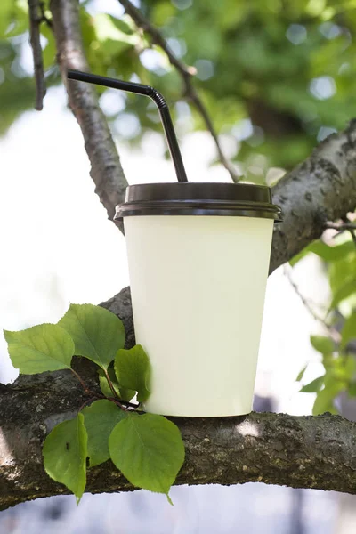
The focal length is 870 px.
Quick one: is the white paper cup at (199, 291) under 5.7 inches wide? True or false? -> true
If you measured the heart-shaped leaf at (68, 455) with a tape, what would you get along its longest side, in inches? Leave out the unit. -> 1.7
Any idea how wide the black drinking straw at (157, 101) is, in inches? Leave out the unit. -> 0.2
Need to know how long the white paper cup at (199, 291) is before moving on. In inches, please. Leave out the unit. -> 5.0
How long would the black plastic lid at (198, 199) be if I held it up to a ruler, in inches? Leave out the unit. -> 3.4
